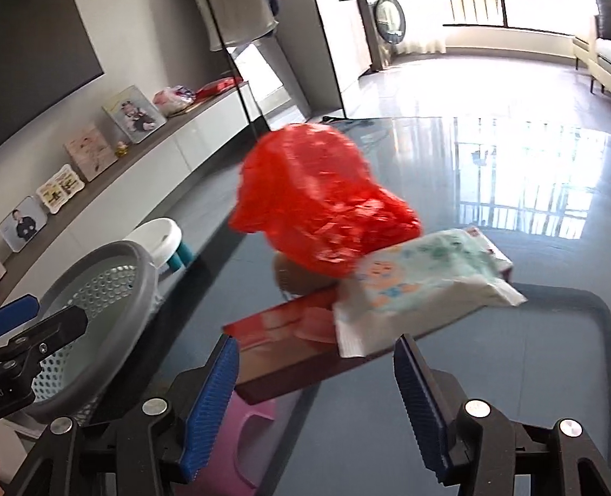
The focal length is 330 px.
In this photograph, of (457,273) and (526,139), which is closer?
(457,273)

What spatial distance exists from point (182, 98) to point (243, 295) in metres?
1.301

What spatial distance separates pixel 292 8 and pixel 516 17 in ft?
7.745

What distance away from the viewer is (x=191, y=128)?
3.971 feet

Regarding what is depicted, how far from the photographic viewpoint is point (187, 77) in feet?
4.813

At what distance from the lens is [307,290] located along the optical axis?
236mm

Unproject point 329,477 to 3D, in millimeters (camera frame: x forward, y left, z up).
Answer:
(165, -13, -137)

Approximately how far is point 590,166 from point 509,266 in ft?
0.912

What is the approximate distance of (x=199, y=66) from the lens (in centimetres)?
151.2

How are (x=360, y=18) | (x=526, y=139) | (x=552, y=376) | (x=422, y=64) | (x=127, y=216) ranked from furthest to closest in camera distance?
(x=422, y=64), (x=360, y=18), (x=127, y=216), (x=526, y=139), (x=552, y=376)

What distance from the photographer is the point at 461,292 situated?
16.1cm

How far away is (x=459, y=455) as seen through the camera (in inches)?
2.26

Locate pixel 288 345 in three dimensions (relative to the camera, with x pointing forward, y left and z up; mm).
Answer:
(204, 11, -62)

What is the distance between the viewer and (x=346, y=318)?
0.593 feet

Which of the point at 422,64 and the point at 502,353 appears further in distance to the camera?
the point at 422,64

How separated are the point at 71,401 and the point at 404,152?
19.19 inches

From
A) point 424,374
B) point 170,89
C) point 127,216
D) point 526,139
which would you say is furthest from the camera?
point 170,89

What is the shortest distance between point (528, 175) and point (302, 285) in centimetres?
30.1

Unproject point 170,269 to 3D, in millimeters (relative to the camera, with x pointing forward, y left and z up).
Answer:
(1023, 441, -67)

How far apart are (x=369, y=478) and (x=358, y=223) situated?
0.497 feet

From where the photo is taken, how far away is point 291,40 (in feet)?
5.306

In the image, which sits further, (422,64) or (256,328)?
(422,64)

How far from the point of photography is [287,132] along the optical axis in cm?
16.3
